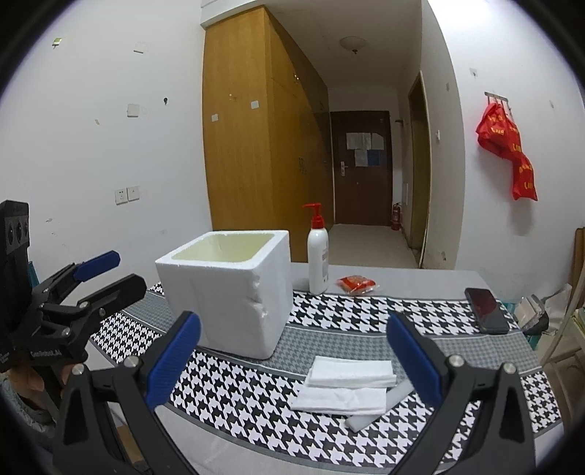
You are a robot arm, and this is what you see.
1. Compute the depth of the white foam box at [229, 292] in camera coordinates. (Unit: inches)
approximately 11.1 inches
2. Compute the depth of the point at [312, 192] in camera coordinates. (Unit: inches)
approximately 99.8 inches
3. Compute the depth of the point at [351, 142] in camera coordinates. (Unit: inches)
approximately 136.3 inches
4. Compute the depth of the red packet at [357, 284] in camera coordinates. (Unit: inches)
approximately 19.0 inches
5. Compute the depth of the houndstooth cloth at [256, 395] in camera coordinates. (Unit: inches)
approximately 10.0 inches
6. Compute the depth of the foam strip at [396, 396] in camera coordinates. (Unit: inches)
approximately 8.6 inches
